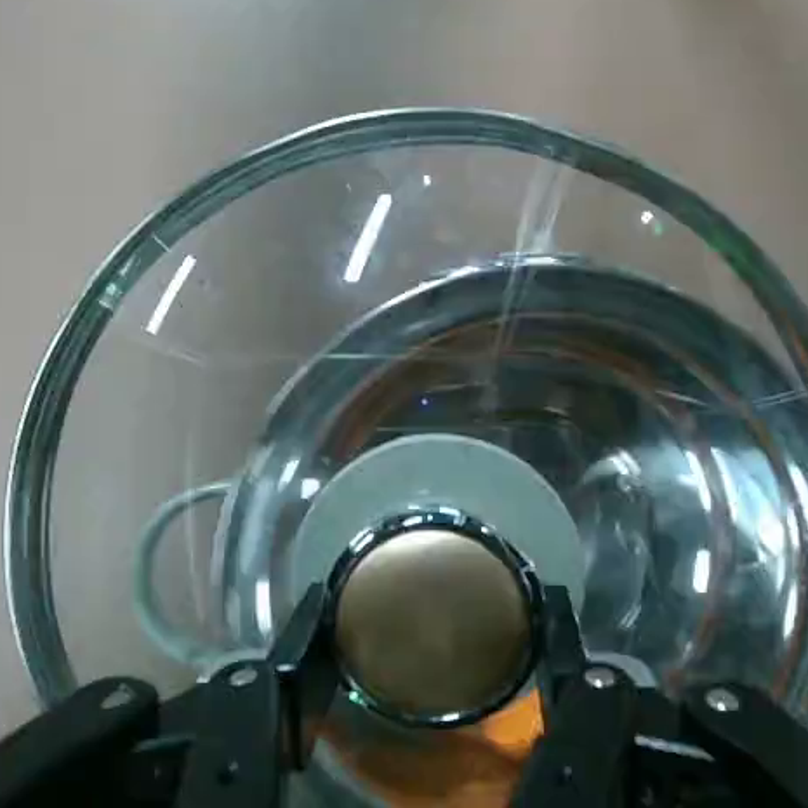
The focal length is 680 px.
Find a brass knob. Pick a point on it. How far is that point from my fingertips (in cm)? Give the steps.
Where the fingertips would meet: pixel (441, 619), depth ≈ 15.6 cm
Brass knob: pixel (433, 626), depth ≈ 14.0 cm
Ahead = object depth - fingertip depth = 14.0 - 15.6 = -1.6 cm
Right of the fingertips ≈ -0.1 cm
Down from the fingertips ≈ -0.4 cm
Distance = √(ahead² + right² + down²) = √((-1.6)² + (-0.1)² + (-0.4)²) = 1.7 cm
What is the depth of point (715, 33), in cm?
39.5
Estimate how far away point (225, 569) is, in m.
0.228
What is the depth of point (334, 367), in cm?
22.6
